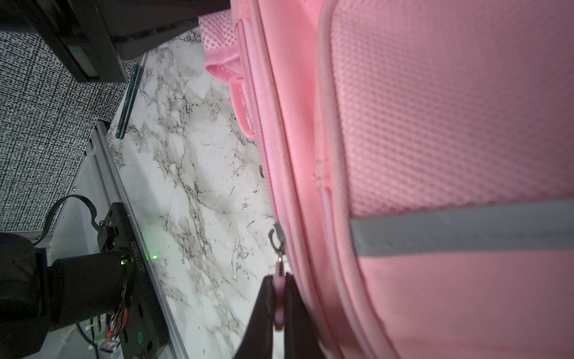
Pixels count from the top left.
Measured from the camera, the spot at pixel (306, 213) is 81 mm away.
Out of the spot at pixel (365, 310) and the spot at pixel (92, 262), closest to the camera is the spot at pixel (365, 310).
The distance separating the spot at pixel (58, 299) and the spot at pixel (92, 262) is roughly 38 mm.
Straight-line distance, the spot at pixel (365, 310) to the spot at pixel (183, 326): 204 mm.
